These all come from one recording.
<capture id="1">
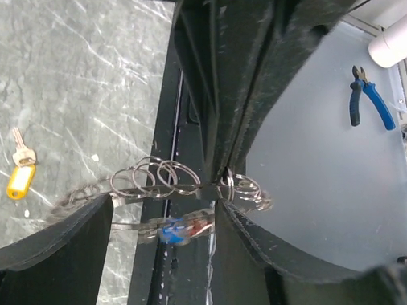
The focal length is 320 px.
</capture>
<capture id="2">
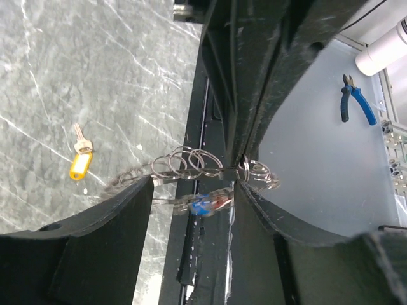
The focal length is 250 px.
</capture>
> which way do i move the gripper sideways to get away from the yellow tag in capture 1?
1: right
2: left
1
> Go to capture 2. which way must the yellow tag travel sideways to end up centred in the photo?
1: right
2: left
1
